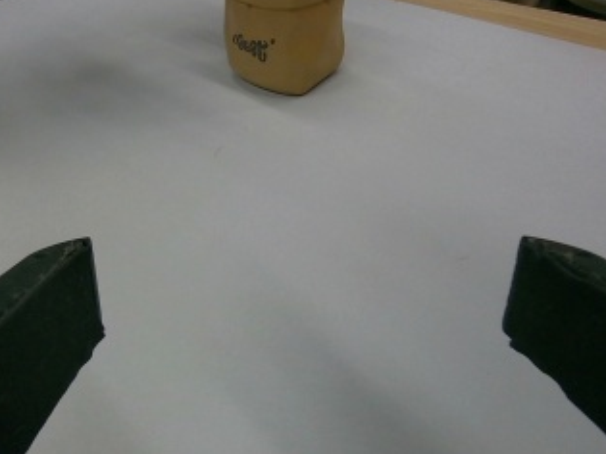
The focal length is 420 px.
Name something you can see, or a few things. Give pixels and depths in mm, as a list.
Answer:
- cup [285,43]: 257 mm

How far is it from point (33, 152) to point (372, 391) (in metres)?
0.252

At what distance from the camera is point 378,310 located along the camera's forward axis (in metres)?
0.174

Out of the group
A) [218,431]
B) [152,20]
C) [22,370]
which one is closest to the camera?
[22,370]

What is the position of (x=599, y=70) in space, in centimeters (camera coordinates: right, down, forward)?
(19.2, -10.2, 29.0)

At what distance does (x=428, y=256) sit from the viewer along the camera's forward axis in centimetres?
19.1

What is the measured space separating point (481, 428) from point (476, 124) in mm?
174

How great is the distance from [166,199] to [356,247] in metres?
0.106

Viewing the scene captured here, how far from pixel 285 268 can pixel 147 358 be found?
7.0 cm

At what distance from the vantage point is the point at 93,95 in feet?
0.996

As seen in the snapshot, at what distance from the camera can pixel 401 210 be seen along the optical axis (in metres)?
0.211

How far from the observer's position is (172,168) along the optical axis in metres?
0.241

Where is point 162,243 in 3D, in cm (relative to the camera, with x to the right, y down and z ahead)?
(-7.0, 0.8, 20.2)

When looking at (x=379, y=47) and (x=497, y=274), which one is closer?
(x=497, y=274)

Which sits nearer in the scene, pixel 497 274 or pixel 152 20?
pixel 497 274

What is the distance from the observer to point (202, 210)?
8.50 inches

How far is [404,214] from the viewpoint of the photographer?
20.8cm

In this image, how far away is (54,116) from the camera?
0.287 meters
